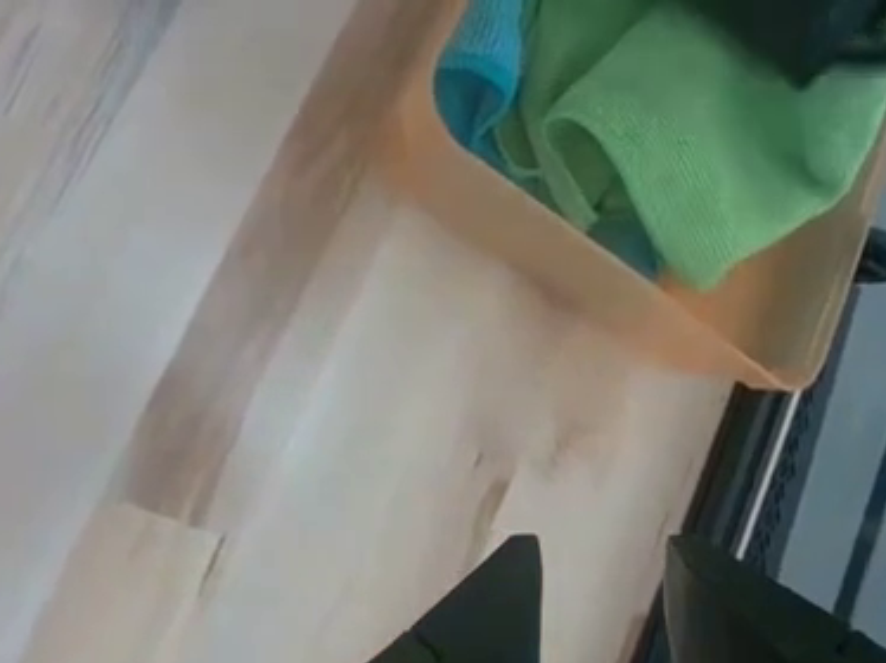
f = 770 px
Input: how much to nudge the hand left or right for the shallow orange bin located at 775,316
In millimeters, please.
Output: right: 101 mm
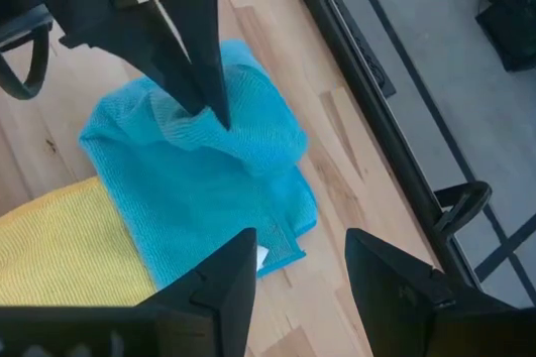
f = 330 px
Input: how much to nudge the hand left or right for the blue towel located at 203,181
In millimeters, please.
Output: left: 69 mm
